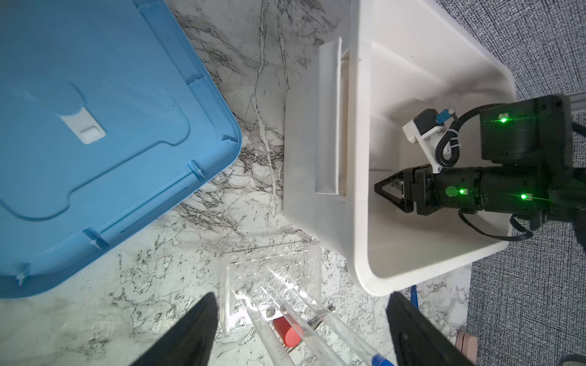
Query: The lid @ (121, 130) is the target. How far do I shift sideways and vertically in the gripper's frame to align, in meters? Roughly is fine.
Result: To line the gripper up with the lid @ (121, 130) in its own frame, it should move 0.17 m to the left and 0.04 m up.
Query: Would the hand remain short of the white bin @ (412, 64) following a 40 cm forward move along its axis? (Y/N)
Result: N
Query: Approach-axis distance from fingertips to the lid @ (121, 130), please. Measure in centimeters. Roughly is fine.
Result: I'd say 14 cm.
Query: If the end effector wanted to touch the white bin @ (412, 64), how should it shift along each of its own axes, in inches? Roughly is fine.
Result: Move the gripper 5 in to the right, 4 in up and 9 in forward.
